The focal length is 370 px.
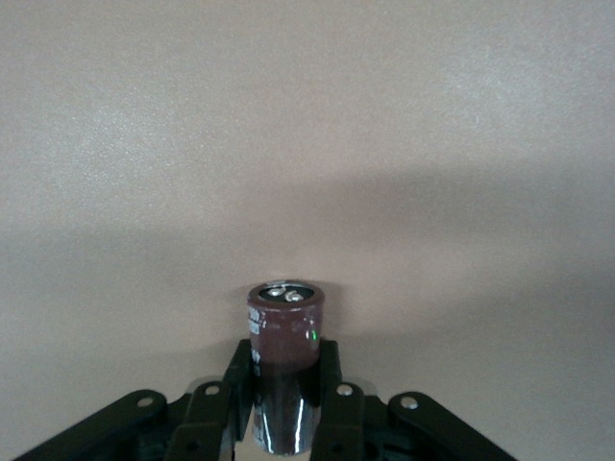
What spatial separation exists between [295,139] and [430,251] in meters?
0.073

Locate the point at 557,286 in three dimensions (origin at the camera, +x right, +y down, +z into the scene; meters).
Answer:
(0.107, 0.023, 0.160)

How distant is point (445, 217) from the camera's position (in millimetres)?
155

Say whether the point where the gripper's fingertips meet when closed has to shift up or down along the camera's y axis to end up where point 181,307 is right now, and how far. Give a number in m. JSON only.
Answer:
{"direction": "up", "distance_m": 0.030}

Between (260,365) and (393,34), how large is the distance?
136 millimetres

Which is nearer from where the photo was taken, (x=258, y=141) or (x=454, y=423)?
(x=454, y=423)

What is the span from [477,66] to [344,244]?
8.8 centimetres

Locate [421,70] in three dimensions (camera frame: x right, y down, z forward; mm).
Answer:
(44, -65, 146)

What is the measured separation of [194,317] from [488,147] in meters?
0.143

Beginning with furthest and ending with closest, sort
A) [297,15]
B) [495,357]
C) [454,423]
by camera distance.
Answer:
[495,357]
[297,15]
[454,423]

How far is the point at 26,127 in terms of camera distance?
0.150 metres

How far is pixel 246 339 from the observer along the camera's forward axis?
161 millimetres

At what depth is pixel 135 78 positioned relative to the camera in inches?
5.77

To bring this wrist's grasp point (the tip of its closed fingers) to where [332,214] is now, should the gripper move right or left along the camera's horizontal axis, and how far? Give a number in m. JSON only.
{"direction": "right", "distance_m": 0.020}

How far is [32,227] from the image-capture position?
15.7 centimetres

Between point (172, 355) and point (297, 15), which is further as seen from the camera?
point (172, 355)

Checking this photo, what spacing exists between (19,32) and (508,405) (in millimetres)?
259

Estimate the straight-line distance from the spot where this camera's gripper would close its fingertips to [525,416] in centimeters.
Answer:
11.1

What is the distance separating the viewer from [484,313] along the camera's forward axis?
0.162m

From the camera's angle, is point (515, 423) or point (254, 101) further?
point (515, 423)

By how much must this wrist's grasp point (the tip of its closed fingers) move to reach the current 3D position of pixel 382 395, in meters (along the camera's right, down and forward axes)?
(0.043, 0.011, 0.004)

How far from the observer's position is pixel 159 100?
0.148 meters

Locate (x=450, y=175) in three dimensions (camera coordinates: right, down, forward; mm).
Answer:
(57, -24, 152)

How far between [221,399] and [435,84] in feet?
0.452

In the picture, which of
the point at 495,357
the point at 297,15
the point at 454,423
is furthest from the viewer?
the point at 495,357

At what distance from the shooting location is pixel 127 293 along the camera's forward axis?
0.161 metres

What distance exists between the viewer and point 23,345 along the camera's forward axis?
16.5 centimetres
